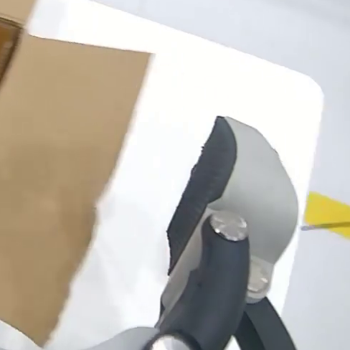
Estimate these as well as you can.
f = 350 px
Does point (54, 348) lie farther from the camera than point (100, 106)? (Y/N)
Y.
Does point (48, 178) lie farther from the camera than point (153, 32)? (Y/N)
N.
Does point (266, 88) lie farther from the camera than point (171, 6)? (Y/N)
N.
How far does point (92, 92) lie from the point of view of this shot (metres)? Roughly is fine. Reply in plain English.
In this image, the depth of point (92, 92) is roughly 0.27 meters.
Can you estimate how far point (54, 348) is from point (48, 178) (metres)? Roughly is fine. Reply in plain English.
Measured point to point, point (48, 178) and point (54, 348) are 0.24 meters apart.
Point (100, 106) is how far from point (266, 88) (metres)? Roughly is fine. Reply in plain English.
The distance of point (266, 88) from point (100, 106) is about 0.34 meters.
